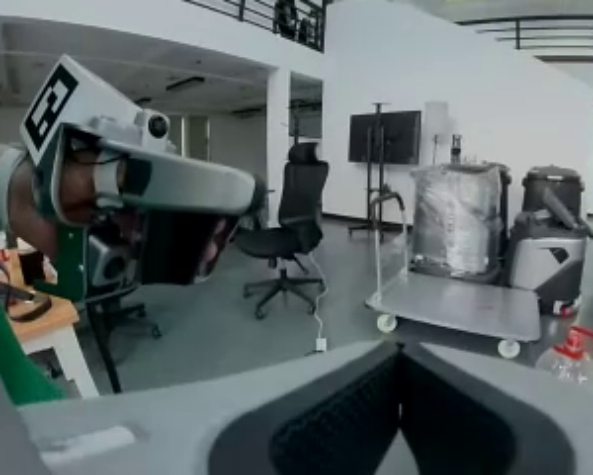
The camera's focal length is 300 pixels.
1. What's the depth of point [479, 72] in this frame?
2.84 meters
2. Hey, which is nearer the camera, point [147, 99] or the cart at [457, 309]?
the cart at [457, 309]
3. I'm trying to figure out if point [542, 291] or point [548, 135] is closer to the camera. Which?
point [542, 291]
